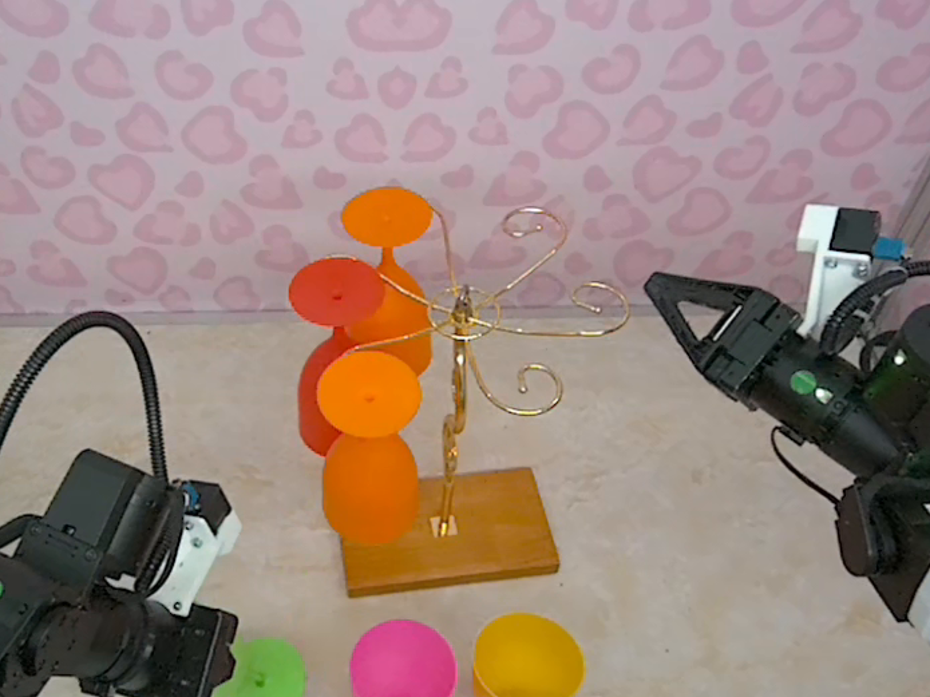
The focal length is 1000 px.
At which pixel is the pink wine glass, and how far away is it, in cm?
(402, 670), 82.0 cm
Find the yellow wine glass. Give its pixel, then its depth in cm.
(526, 674), 82.9 cm
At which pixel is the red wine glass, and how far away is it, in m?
(340, 294), 0.778 m
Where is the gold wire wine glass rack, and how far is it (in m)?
(466, 319), 0.788 m
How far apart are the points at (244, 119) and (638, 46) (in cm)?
41.0
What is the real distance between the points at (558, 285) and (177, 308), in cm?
47.8
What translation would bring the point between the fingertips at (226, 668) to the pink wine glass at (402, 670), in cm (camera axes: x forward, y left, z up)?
8.8, -13.4, -2.6
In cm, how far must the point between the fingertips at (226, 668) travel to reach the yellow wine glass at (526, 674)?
25.8
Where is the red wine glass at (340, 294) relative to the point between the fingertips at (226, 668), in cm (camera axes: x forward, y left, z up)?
4.6, -8.3, 27.8
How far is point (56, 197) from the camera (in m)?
1.13
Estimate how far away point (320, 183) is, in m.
1.12
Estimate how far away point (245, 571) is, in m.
1.01
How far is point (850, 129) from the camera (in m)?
1.07
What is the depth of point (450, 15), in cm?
97.7
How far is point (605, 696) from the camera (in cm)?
92.6
